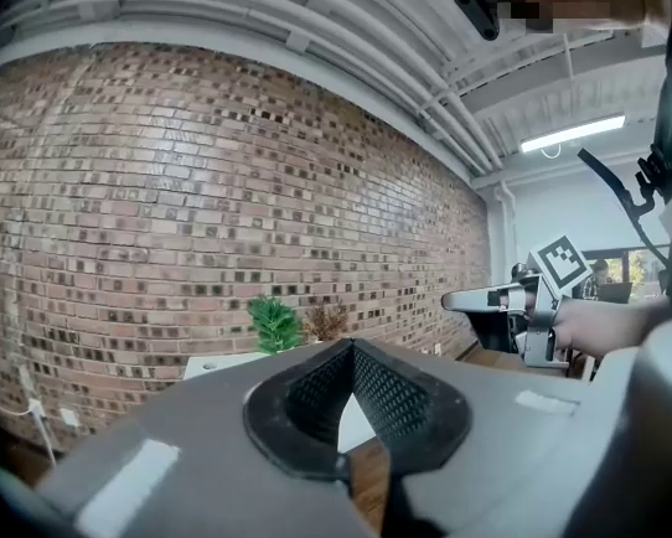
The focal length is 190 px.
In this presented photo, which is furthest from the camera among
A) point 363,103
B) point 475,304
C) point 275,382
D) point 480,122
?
point 480,122

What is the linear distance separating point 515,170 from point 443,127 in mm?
1392

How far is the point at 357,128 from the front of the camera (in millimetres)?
1099

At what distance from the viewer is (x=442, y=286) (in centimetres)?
162.4

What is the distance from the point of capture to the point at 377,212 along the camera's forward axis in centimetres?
118.3

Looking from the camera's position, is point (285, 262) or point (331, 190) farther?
point (331, 190)

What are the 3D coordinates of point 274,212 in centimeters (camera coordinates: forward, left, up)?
(83.9, 29.2, 26.3)

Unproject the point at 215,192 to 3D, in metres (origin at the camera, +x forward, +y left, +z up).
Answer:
(0.697, 0.527, 0.319)

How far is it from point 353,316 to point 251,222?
75.1 centimetres

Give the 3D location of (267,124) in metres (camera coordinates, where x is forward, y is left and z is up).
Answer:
(0.786, 0.370, 0.742)

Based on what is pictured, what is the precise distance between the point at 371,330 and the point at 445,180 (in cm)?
180.9

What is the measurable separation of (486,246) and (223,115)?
3522 mm

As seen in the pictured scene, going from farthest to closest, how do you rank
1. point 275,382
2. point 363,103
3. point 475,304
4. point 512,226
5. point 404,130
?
point 512,226, point 404,130, point 363,103, point 475,304, point 275,382

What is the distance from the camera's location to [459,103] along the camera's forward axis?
1022mm

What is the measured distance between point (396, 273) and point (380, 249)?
0.224m

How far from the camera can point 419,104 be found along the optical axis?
115.6cm

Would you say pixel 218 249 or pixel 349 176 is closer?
pixel 218 249

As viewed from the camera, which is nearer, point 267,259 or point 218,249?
point 218,249

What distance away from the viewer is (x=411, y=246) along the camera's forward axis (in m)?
1.370

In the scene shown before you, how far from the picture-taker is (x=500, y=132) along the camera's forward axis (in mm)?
1567

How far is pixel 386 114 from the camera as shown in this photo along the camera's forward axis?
4.114 ft

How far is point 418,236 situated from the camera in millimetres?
1423

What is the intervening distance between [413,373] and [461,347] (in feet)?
8.358
